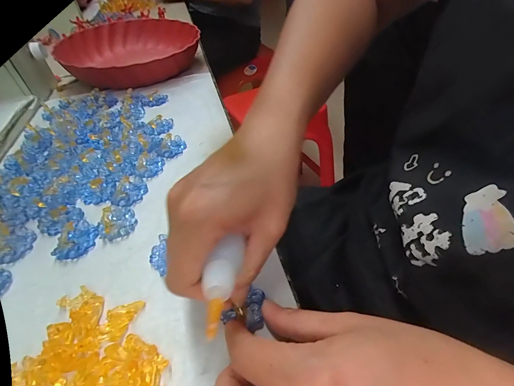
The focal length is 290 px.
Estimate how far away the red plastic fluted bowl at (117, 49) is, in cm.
50.0
